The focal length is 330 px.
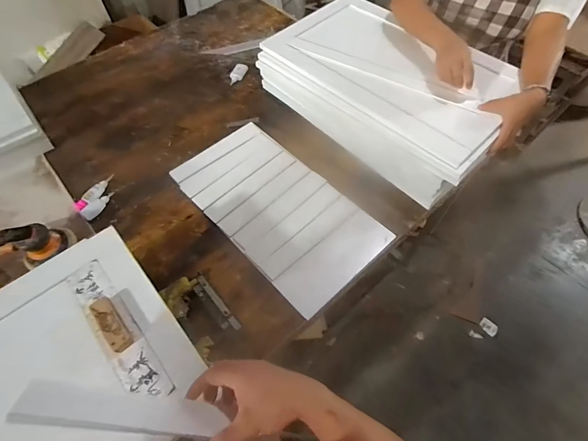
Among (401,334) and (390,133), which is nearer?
(390,133)

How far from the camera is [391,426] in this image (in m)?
1.30

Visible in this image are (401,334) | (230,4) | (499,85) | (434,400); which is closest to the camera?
(499,85)

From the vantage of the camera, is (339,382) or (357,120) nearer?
(357,120)

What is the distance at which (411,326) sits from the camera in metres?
1.59

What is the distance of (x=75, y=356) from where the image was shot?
0.51 m

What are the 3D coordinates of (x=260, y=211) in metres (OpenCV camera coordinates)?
(-0.088, -0.023, 0.881)

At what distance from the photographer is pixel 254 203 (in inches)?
35.10

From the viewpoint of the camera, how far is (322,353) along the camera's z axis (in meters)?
1.54

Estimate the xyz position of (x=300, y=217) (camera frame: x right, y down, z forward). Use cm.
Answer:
(1.8, -0.9, 86.7)

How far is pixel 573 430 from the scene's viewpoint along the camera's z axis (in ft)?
4.22

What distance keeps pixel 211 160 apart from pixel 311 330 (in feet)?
3.11

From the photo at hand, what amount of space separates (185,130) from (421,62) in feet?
2.26

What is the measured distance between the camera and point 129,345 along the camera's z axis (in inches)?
20.66

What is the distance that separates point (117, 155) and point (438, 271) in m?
1.64

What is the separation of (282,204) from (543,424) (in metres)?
1.41

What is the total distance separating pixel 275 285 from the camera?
2.460ft

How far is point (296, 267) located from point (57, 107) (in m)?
0.94

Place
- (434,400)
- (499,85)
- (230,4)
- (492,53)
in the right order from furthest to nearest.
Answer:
(230,4) → (434,400) → (492,53) → (499,85)

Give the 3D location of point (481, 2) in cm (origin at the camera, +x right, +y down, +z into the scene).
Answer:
(52.2, -60.8, 93.5)

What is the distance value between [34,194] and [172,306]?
53.4 cm

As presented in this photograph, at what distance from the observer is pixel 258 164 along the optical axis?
3.132 ft
